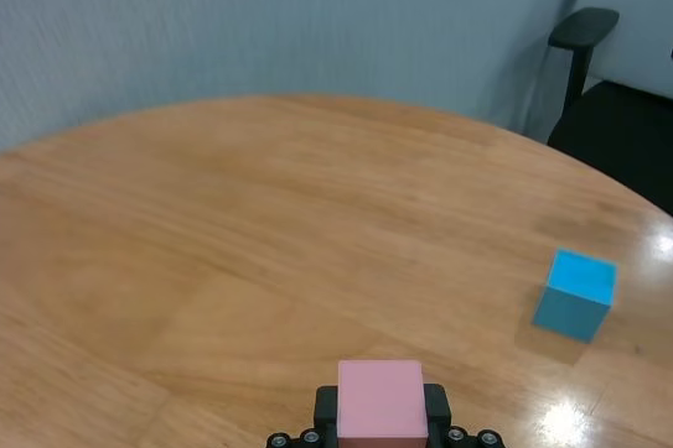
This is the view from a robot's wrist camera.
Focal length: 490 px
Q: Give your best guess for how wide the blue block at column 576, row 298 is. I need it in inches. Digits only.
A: 1.2
